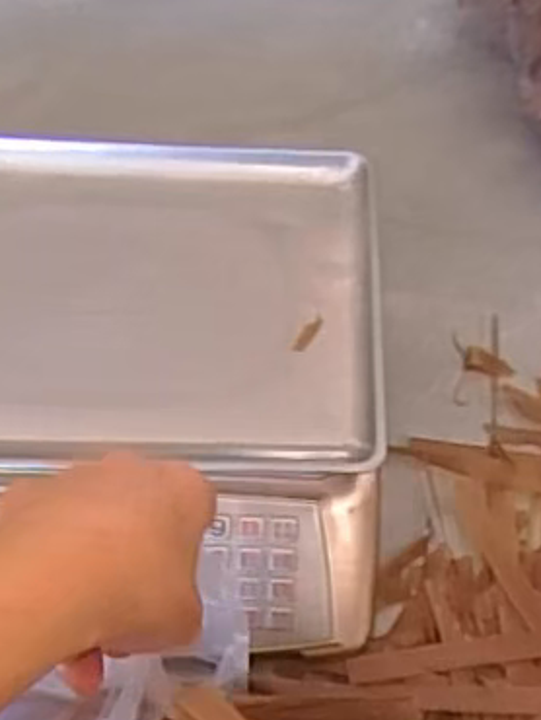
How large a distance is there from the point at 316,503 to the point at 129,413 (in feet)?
0.421

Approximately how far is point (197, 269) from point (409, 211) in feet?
0.727

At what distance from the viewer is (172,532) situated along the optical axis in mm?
345

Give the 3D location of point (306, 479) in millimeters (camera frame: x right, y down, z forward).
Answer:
(23, 75, 691)

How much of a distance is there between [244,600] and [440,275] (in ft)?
1.032

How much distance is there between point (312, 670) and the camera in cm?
69.1

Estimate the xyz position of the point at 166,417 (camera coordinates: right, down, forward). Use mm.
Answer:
(-64, 37, 690)

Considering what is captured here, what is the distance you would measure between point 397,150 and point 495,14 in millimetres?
123

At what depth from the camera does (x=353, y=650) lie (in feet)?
2.267

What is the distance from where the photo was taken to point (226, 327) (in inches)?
28.24

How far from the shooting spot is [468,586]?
72.5cm

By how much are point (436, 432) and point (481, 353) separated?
74 millimetres

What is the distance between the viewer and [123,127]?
927 millimetres

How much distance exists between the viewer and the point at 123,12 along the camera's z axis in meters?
0.965

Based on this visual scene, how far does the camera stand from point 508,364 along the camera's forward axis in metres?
0.816

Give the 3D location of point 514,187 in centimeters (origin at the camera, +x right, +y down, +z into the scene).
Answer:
(19.3, -13.3, 89.4)

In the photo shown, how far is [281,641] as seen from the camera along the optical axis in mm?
681
